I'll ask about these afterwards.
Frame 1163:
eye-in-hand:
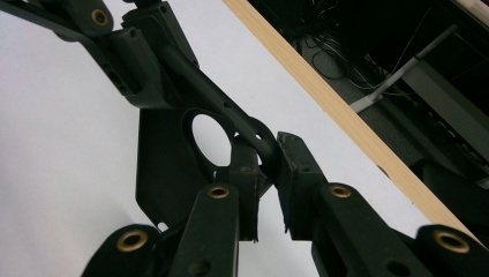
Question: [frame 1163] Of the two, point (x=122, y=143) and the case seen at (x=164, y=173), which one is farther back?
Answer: point (x=122, y=143)

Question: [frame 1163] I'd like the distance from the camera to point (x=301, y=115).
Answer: approx. 40.8 cm

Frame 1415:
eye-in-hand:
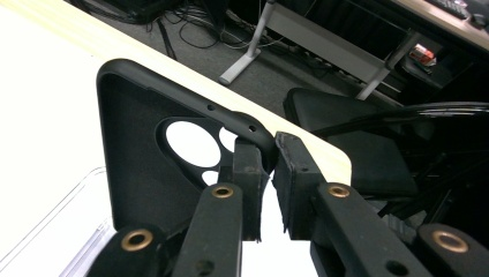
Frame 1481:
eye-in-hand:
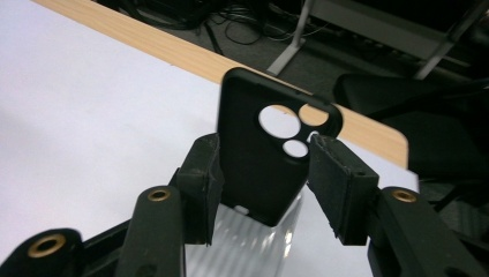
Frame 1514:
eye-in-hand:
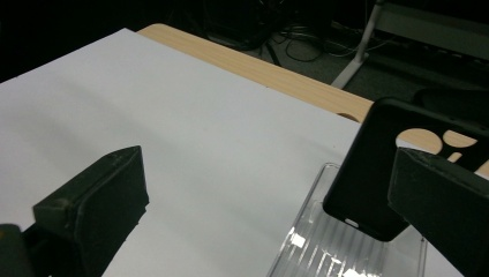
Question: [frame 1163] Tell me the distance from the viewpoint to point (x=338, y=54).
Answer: approx. 179.2 cm

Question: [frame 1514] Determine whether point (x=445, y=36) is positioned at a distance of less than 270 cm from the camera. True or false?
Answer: true

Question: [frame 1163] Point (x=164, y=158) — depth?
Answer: approx. 14.3 cm

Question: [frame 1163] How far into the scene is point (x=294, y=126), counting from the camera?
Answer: approx. 39.0 cm

